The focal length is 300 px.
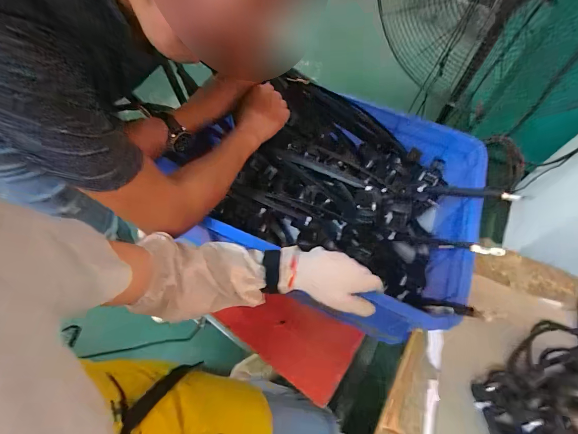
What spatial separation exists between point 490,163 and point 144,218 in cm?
185.9

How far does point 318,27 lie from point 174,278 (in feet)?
4.082

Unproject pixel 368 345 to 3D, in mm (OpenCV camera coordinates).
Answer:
(295, 478, 1109)

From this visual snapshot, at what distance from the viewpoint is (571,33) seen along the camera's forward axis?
128.4cm

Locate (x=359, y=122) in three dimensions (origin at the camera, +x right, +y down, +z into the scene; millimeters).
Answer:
(164, -218, 693)

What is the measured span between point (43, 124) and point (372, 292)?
42.9 centimetres

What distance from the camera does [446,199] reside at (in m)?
0.685

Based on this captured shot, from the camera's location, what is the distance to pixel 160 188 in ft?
1.365

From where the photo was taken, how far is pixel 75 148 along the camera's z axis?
11.56 inches

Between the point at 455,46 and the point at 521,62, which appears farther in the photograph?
the point at 521,62

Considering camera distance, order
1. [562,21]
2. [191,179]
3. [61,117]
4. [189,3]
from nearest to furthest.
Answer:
[189,3]
[61,117]
[191,179]
[562,21]

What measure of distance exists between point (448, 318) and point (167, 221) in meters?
0.432

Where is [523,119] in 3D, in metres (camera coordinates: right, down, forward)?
(1.199, -0.499, 1.528)

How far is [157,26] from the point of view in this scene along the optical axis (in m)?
0.259

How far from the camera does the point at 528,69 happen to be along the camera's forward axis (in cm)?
141.5

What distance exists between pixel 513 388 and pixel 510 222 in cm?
114.1

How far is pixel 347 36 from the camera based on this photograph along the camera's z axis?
1.193 meters

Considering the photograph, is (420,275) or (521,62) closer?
(420,275)

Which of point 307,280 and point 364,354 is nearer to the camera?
point 307,280

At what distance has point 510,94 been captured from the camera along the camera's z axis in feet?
4.924

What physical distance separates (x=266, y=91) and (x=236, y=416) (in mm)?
587

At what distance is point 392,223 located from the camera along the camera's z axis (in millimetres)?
574

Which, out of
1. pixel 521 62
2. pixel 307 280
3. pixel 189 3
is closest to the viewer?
pixel 189 3
